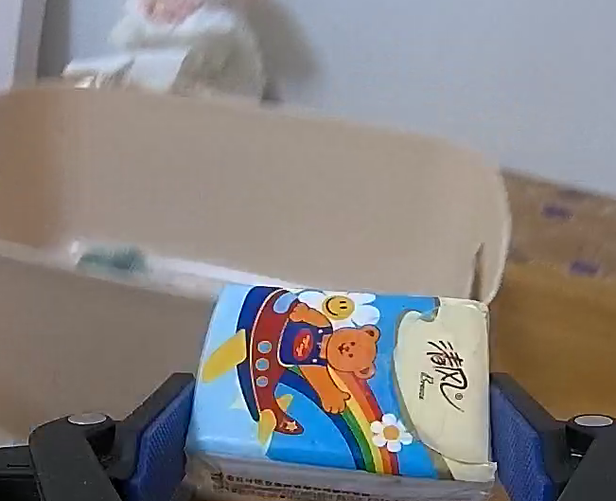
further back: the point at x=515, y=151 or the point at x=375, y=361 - The point at x=515, y=151
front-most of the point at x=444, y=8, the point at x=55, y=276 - The point at x=55, y=276
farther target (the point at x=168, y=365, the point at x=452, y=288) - The point at x=452, y=288
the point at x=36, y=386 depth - 27 cm
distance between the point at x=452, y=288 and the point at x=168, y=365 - 19 cm
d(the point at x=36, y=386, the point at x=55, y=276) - 6 cm
